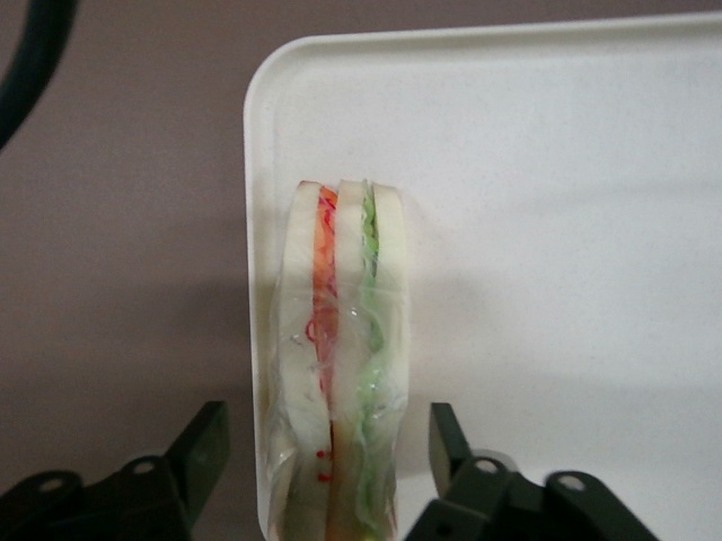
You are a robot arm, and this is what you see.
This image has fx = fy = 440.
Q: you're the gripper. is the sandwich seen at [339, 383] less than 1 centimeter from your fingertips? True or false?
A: False.
